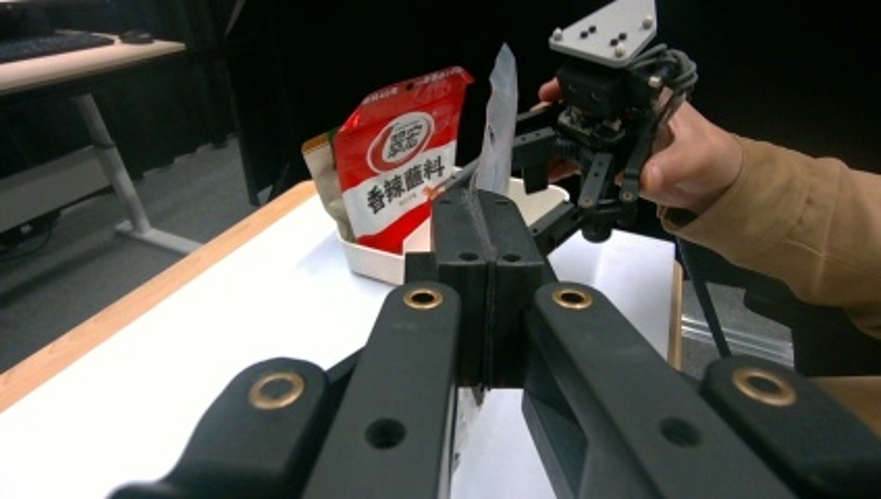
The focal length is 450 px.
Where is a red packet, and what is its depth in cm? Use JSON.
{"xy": [395, 138], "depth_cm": 44.9}
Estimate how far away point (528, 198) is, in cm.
51.4
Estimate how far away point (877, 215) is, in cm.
30.3
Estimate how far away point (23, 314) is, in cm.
145.5
